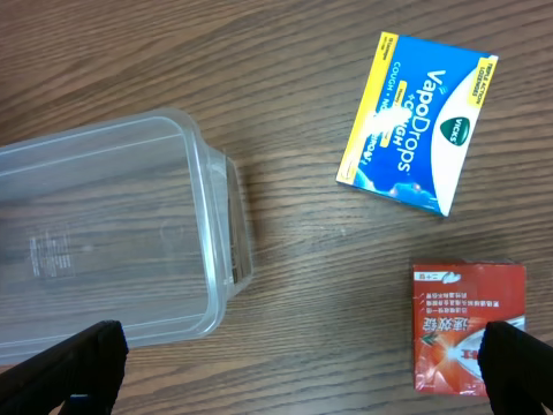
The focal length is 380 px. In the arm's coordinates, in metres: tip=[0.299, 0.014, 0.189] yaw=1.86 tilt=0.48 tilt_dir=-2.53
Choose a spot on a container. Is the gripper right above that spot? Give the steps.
Container: at (105, 200)
Where the gripper would land: (340, 257)
Offset right in the picture ≈ -0.210 m
Offset up in the picture ≈ 0.044 m
Picture right, in the arm's axes = (cos(yaw), sin(yaw)) = (cos(1.86), sin(1.86)) = (-0.285, 0.958)
Picture up, in the arm's axes = (-sin(yaw), cos(yaw)) = (-0.958, -0.285)
Move = offset right · picture right + offset up · picture up = -0.210 · (-0.285, 0.958) + 0.044 · (-0.958, -0.285) = (0.018, -0.214) m
Target = tip + move = (0.299, 0.014) + (0.018, -0.214) = (0.317, -0.200) m
Distance to move = √(0.018² + (-0.214)²) = 0.215 m
Lined up (within 0.02 m)? 0.215 ≥ 0.02, so no
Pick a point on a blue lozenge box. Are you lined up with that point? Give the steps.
Blue lozenge box: at (430, 78)
Where the gripper would land: (340, 257)
Offset right in the picture ≈ 0.062 m
Offset up in the picture ≈ 0.128 m
Picture right, in the arm's axes = (cos(yaw), sin(yaw)) = (cos(1.86), sin(1.86)) = (-0.285, 0.958)
Picture up, in the arm's axes = (-sin(yaw), cos(yaw)) = (-0.958, -0.285)
Move = offset right · picture right + offset up · picture up = 0.062 · (-0.285, 0.958) + 0.128 · (-0.958, -0.285) = (-0.140, 0.023) m
Target = tip + move = (0.299, 0.014) + (-0.140, 0.023) = (0.159, 0.037) m
Distance to move = √((-0.140)² + 0.023²) = 0.142 m
Lined up (within 0.02 m)? 0.142 ≥ 0.02, so no
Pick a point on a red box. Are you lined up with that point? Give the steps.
Red box: at (468, 293)
Where the gripper would land: (340, 257)
Offset right in the picture ≈ 0.086 m
Offset up in the picture ≈ -0.018 m
Picture right, in the arm's axes = (cos(yaw), sin(yaw)) = (cos(1.86), sin(1.86)) = (-0.285, 0.958)
Picture up, in the arm's axes = (-sin(yaw), cos(yaw)) = (-0.958, -0.285)
Move = offset right · picture right + offset up · picture up = 0.086 · (-0.285, 0.958) + (-0.018) · (-0.958, -0.285) = (-0.007, 0.088) m
Target = tip + move = (0.299, 0.014) + (-0.007, 0.088) = (0.292, 0.102) m
Distance to move = √((-0.007)² + 0.088²) = 0.088 m
Lined up (within 0.02 m)? 0.088 ≥ 0.02, so no
